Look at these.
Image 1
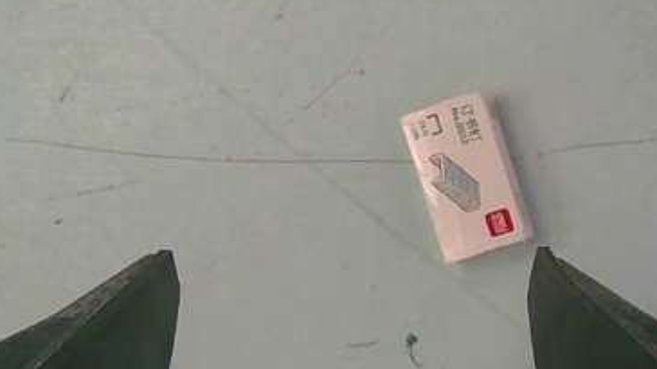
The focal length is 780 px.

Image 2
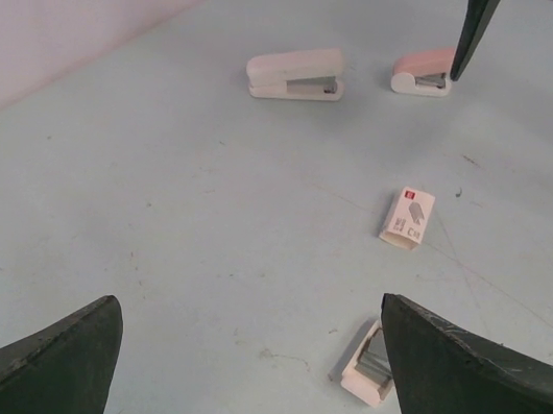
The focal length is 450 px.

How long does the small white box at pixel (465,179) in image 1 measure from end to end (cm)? Approx. 5.2 centimetres
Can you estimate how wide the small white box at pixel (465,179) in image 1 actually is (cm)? Approx. 3.2 centimetres
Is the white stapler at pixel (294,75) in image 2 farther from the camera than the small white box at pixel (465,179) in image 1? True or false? True
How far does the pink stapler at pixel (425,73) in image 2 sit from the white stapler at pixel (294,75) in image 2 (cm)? Approx. 14.0 centimetres
